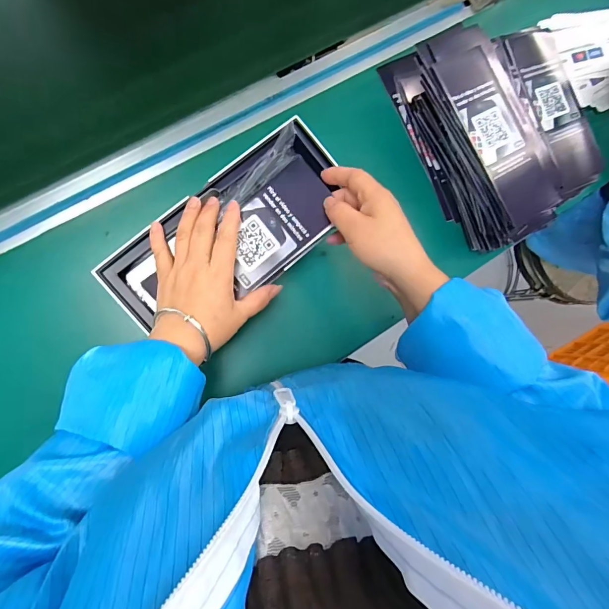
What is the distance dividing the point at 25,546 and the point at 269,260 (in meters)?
0.278

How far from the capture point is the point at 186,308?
0.347 m

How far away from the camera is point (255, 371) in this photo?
48.5cm

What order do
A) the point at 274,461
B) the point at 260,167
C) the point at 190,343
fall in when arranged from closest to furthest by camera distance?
the point at 274,461
the point at 190,343
the point at 260,167

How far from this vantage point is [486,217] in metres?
0.472

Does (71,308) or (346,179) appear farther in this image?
(71,308)

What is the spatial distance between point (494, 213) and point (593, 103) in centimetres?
27.7

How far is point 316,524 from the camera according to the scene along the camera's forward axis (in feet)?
0.565

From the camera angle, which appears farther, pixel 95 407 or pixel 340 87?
pixel 340 87

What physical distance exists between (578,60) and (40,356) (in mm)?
817

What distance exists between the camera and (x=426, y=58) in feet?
1.420

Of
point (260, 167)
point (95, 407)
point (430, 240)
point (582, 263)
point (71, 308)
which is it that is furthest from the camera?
point (582, 263)

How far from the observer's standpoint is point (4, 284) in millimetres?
442

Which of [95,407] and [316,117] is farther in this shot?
[316,117]

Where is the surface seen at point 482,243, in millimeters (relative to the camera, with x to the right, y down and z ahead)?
(227, -78, 501)

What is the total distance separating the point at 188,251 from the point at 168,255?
0.022m

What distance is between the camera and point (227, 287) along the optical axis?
35.9 centimetres

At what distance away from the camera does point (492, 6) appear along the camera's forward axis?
0.534 m

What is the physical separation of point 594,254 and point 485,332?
0.488m

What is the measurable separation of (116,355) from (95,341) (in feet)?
0.610

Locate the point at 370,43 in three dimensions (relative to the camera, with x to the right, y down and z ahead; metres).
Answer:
(0.085, -0.335, 0.505)

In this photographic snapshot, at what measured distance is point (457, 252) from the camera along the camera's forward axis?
1.758ft

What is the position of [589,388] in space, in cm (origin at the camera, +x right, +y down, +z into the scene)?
(22.3, 6.6, 30.8)
